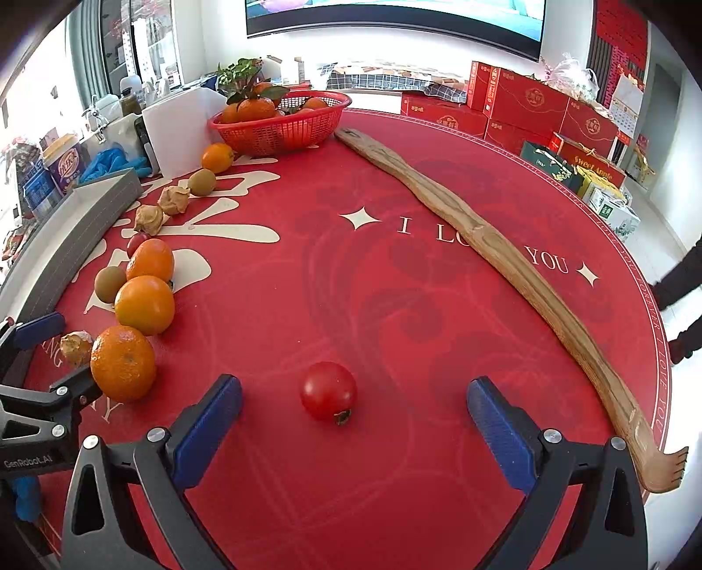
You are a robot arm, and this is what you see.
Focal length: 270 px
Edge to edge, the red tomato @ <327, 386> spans 23 millimetres.
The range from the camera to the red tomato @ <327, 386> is 99 millimetres.
